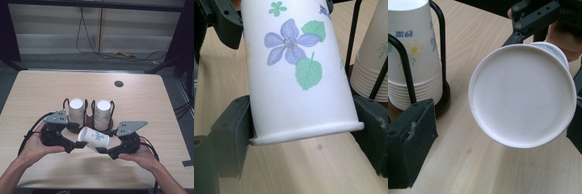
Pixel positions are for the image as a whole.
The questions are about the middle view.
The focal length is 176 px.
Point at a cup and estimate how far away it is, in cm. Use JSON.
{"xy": [298, 73], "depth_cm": 6.4}
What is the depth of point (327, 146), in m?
0.21
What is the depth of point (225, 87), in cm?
28.8
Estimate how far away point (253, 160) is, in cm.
20.0
